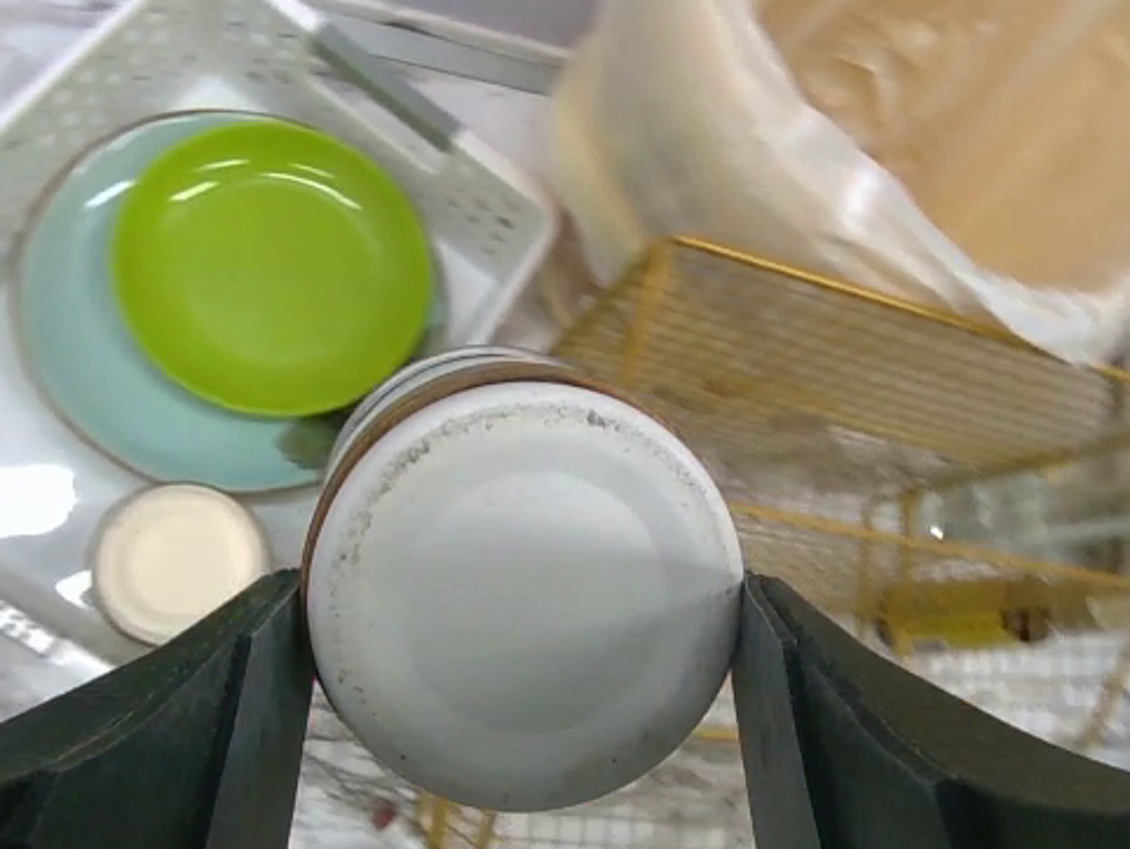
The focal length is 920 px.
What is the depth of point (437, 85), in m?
0.536
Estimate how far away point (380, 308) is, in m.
0.467
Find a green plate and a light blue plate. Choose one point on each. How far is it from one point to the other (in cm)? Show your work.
Green plate: at (270, 252), depth ≈ 46.1 cm
Light blue plate: at (87, 364), depth ≈ 42.4 cm
Offset in the image plane ≈ 9.6 cm
Depth offset = 46.1 - 42.4 = 3.7 cm
Total distance = sqrt(offset in the image plane^2 + depth offset^2) = sqrt(9.6^2 + 3.7^2) = 10.3 cm
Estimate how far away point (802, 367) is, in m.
0.376
